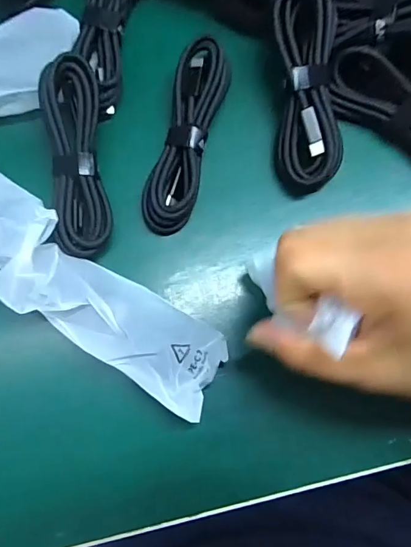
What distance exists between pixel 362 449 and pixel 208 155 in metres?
0.208

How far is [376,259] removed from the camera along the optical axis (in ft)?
0.538

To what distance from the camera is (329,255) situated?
0.546 feet

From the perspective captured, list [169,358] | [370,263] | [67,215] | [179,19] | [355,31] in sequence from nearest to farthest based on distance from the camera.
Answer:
[370,263]
[169,358]
[67,215]
[355,31]
[179,19]

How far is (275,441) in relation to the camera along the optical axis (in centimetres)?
24.5

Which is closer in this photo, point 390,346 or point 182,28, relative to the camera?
point 390,346

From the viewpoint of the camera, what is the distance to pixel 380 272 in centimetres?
16.1

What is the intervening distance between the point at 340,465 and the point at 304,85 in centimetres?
22.1

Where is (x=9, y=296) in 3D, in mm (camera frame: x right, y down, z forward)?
(-114, 14, 229)

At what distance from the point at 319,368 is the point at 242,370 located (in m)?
0.079

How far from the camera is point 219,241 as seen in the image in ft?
0.917

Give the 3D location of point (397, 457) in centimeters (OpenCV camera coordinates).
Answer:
(11.1, 11.0, 24.4)

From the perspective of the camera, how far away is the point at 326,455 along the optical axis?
0.243 m

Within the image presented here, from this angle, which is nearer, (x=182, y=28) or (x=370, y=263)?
(x=370, y=263)

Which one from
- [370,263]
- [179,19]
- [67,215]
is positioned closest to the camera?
[370,263]

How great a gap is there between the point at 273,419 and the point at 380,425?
0.064 metres

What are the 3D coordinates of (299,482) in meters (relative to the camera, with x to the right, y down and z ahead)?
(0.055, 0.126, 0.237)

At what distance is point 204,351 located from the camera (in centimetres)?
22.8

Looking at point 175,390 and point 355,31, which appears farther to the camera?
point 355,31

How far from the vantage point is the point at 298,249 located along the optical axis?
0.170 metres

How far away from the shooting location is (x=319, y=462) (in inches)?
9.48

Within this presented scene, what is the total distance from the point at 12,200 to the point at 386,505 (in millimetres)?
346

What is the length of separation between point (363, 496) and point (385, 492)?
0.024 meters
